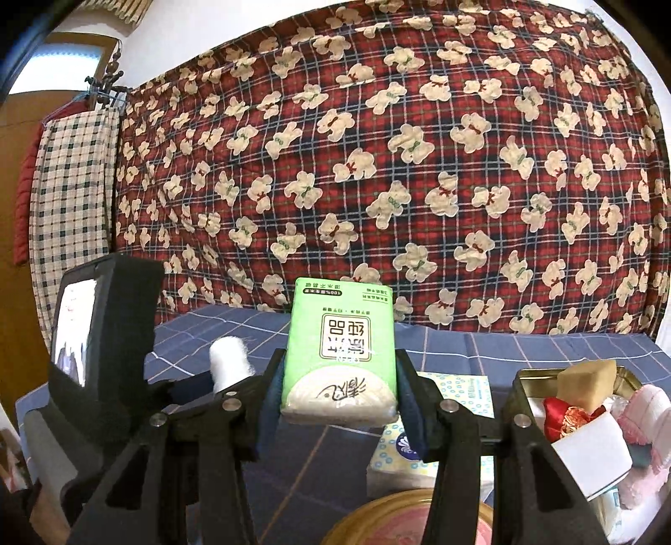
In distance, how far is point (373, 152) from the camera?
393mm

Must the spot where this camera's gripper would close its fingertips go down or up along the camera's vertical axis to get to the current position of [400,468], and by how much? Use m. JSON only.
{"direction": "down", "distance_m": 0.080}

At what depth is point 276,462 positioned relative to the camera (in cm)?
19.0

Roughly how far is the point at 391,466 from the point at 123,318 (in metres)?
0.168

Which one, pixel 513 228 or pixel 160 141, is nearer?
pixel 513 228

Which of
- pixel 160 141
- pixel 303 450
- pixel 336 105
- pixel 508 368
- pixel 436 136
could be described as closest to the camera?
pixel 303 450

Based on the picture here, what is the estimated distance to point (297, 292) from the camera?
0.390 ft

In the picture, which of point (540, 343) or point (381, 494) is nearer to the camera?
point (381, 494)

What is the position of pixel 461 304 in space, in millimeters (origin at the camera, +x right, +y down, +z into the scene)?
(230, 29, 442)

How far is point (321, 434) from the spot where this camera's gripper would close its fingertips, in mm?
148

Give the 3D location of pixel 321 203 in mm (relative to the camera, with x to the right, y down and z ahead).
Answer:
(-30, -152, 441)

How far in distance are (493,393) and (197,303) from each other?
2.402 feet

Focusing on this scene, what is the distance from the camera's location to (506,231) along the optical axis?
1.226 ft

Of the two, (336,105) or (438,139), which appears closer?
(438,139)

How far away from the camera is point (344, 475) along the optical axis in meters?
0.178

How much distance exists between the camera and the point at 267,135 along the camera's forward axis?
17.32 inches

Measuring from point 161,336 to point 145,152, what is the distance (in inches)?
23.27

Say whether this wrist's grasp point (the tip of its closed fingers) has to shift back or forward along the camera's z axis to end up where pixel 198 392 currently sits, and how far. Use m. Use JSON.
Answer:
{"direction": "forward", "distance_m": 0.043}

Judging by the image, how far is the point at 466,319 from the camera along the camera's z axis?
0.449m

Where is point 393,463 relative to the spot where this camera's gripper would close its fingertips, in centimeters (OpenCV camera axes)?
(3.5, 7.9, 1.0)

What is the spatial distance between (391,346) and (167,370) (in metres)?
0.364

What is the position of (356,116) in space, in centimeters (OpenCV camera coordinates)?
(3.2, -30.8, 38.5)

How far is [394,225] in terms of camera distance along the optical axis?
42.4 cm

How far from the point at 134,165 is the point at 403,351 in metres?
1.019

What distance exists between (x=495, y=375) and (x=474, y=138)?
37.6cm

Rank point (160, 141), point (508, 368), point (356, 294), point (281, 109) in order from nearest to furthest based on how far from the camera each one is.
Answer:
point (356, 294), point (508, 368), point (281, 109), point (160, 141)

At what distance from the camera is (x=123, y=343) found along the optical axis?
63 mm
